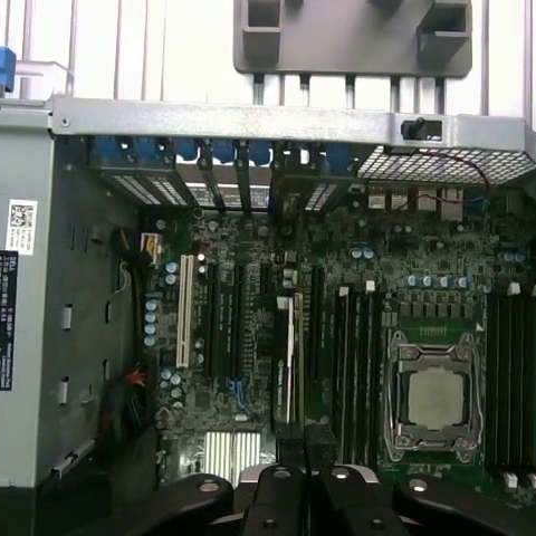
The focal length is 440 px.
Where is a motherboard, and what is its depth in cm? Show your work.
Location: (254, 436)
Edge pixels: (144, 350), (533, 346)
Apparent size = √((533 - 144)² + (350 - 346)²) = 389 px
Real size ≈ 31.1 cm
Depth = focal length × real size / apparent size = 440 × 31.1 / 389 = 35.2 cm
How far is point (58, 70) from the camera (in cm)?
37.5
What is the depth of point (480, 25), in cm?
39.1
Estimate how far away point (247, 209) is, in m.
0.349
